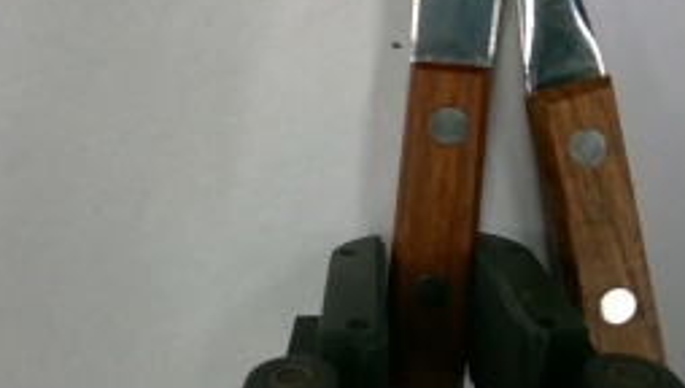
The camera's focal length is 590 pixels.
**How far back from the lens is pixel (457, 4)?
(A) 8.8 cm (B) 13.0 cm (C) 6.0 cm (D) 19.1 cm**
(A)

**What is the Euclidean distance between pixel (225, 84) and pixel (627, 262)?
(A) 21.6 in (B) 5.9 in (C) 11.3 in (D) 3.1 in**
(D)

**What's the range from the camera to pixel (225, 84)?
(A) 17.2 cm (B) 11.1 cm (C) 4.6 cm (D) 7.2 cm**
(B)

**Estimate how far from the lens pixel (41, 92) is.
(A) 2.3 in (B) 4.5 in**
(B)

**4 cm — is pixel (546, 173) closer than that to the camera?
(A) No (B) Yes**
(A)

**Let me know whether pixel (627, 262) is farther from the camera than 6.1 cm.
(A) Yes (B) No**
(A)

